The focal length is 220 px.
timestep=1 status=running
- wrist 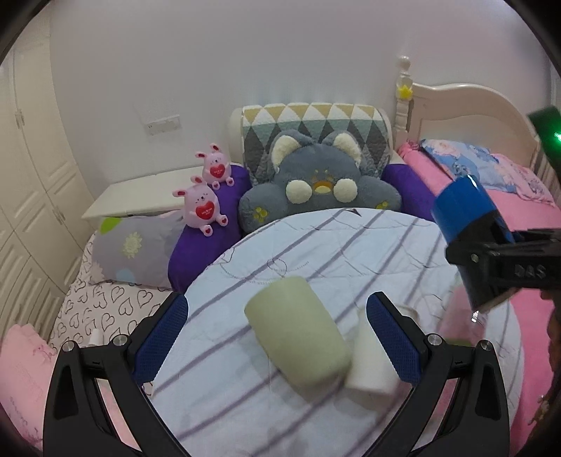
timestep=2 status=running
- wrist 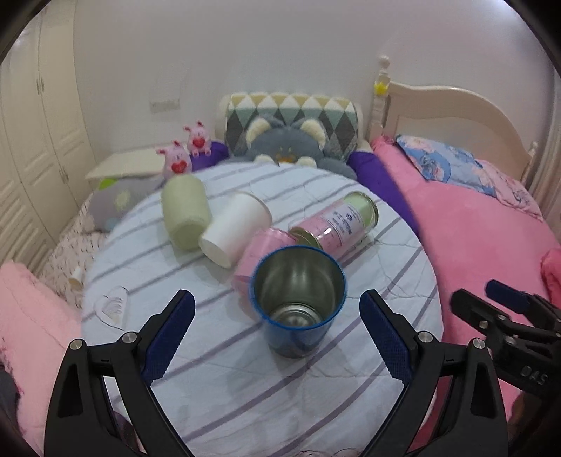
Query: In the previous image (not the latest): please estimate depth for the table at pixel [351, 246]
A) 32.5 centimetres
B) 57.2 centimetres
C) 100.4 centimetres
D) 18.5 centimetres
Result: A)
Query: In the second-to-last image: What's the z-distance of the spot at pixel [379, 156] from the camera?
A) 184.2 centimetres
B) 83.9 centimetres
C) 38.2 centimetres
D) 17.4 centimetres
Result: B)
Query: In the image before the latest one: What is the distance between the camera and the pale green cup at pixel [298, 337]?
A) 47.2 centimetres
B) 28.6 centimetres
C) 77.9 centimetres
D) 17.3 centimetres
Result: D)
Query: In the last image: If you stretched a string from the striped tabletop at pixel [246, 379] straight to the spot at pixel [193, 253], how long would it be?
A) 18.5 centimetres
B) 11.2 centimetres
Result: A)
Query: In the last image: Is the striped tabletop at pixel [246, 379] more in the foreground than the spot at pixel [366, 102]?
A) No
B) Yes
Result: B)
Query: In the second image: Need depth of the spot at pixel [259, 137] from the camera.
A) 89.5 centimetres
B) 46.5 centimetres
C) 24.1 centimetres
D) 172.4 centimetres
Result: A)
